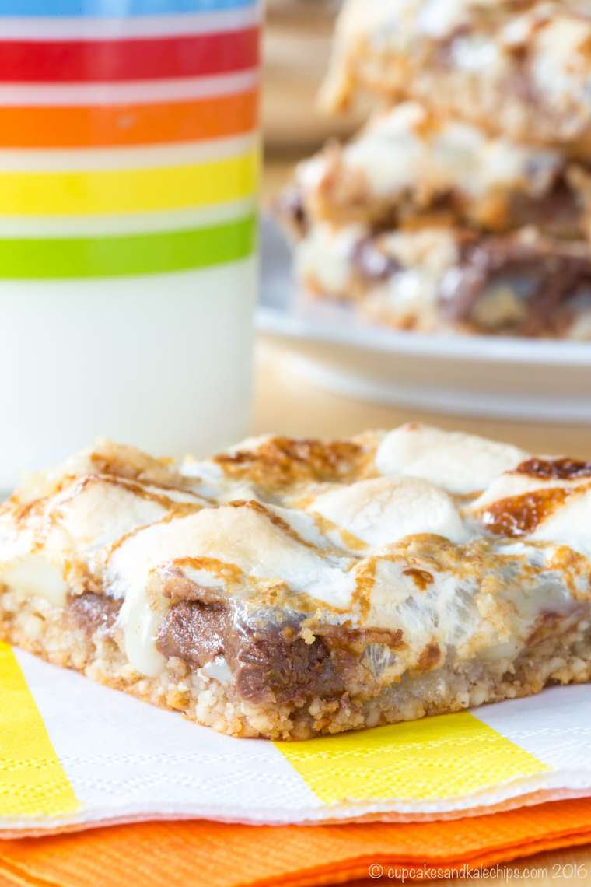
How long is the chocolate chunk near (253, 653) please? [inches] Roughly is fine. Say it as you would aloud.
one inch
